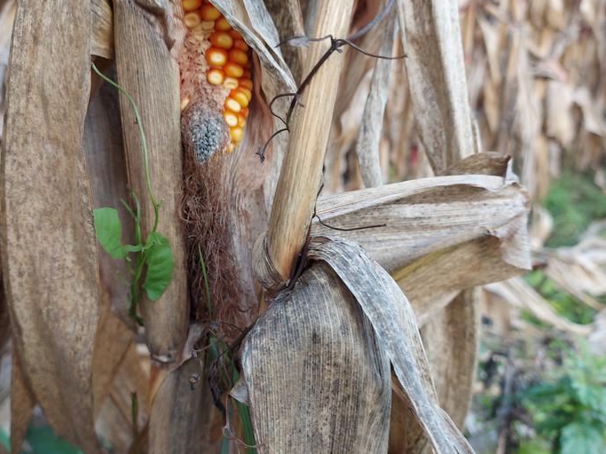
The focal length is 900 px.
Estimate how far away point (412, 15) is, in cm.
46.4
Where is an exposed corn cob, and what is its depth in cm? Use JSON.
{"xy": [216, 63], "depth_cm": 42.4}
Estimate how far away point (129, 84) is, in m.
0.410
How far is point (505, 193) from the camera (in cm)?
44.8
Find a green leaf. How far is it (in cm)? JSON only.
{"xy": [158, 265], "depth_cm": 42.3}
